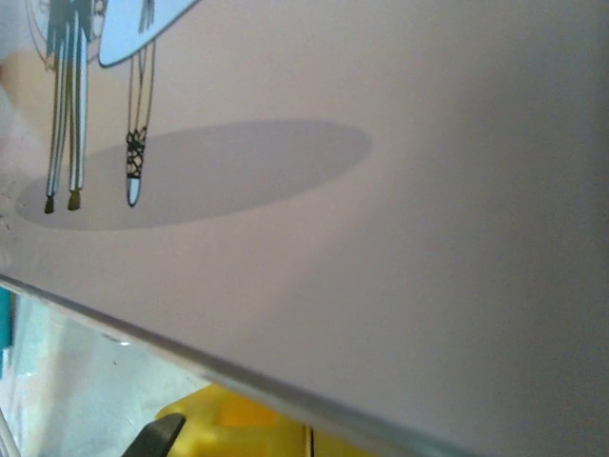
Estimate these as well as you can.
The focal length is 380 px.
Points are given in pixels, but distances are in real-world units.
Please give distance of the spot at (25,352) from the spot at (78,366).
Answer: 151 millimetres.
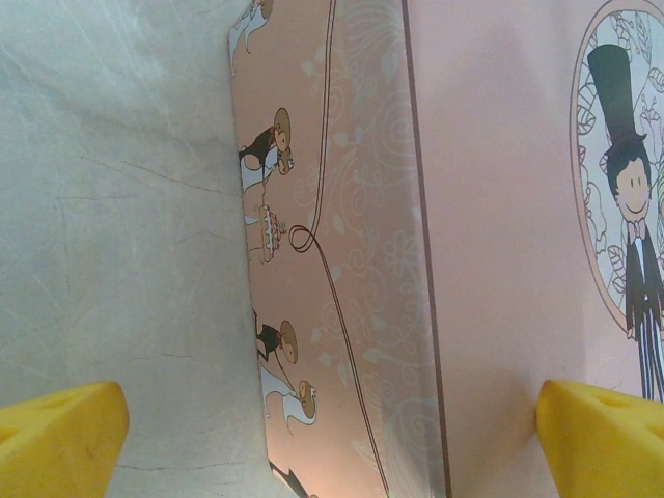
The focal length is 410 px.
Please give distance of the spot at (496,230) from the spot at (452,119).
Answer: 26 millimetres.
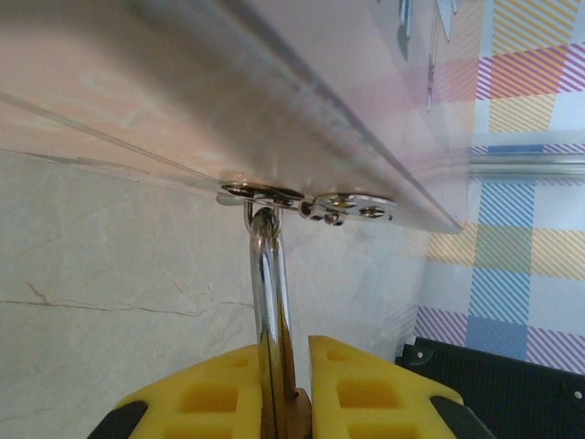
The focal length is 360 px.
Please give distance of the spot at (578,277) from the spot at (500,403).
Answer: 320 millimetres.
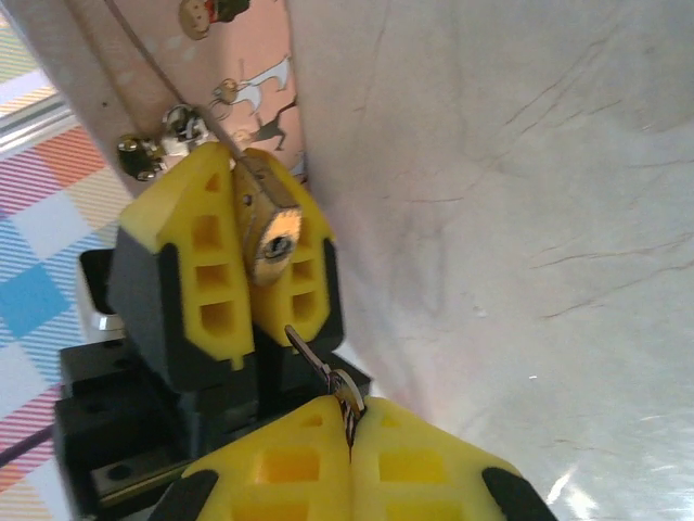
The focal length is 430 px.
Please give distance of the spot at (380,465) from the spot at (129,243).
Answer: 95 millimetres.
